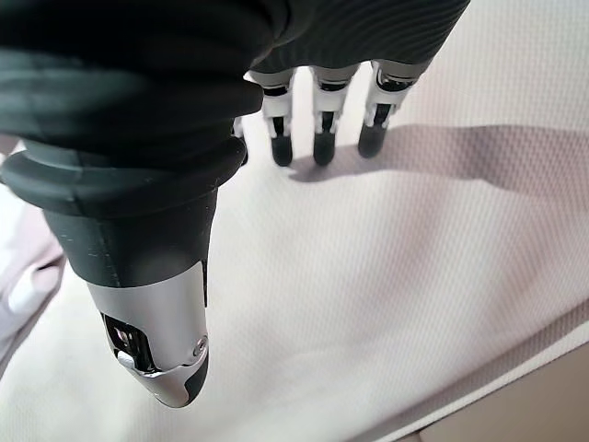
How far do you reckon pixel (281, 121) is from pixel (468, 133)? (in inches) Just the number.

4.2

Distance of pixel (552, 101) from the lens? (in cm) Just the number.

15.3

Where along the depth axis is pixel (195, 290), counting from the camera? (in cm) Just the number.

7.4

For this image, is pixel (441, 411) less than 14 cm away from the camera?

no

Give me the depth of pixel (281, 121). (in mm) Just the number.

139

